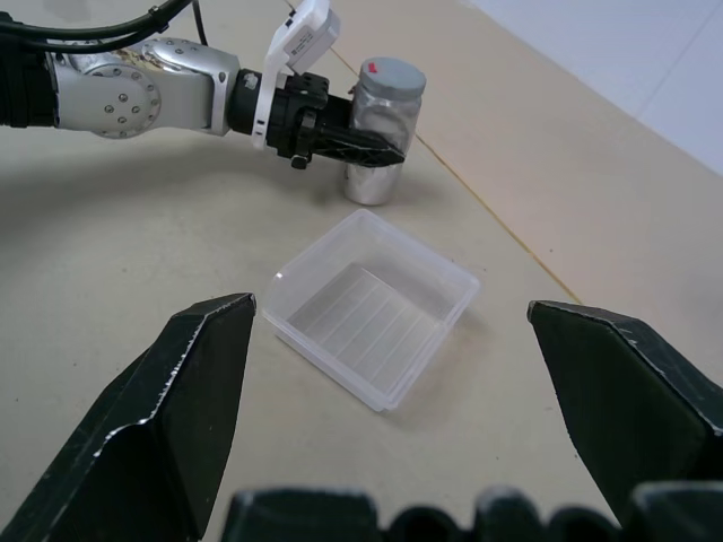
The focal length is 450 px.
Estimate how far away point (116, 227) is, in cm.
30.9
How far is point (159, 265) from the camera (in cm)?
29.6
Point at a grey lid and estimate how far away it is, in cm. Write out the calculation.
Location: (388, 78)
Edge pixels: (359, 78), (425, 78)
Size in the image = 425 − 359 = 66 px
Physical size ≈ 4.9 cm
Distance from the camera = focal length × physical size / size in the image = 450 × 4.9 / 66 = 33.4 cm
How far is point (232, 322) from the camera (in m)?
0.088
